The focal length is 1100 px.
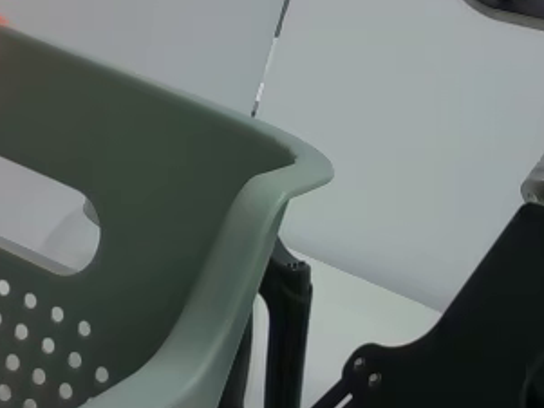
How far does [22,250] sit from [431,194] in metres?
0.588

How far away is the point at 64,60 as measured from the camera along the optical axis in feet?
1.036

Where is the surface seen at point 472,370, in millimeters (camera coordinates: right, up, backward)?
(66, -55, -360)

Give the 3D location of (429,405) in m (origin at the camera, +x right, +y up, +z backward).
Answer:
(0.052, -0.067, -0.363)

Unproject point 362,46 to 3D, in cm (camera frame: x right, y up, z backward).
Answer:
(7.2, 12.6, -88.4)

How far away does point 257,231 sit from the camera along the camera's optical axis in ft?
0.721

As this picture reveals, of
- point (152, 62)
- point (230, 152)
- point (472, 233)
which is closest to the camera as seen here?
point (230, 152)

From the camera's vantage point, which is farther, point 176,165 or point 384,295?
point 384,295

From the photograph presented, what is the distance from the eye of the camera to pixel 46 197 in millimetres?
684

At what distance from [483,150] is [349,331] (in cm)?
20.3

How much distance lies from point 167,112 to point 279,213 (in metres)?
0.087

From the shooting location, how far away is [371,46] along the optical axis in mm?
882

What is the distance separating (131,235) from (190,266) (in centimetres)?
2.0

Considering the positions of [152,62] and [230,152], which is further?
[152,62]

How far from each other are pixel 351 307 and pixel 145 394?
1.992 feet

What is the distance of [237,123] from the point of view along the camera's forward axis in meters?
0.294

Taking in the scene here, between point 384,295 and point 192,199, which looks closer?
point 192,199

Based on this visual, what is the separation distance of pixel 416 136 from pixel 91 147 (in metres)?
0.591

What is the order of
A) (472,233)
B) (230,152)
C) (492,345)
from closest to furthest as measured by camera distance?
(230,152), (492,345), (472,233)

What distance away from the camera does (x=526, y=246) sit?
1.220ft

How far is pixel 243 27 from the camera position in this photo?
2.780 feet

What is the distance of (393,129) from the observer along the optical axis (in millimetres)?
885

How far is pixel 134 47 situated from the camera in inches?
28.20
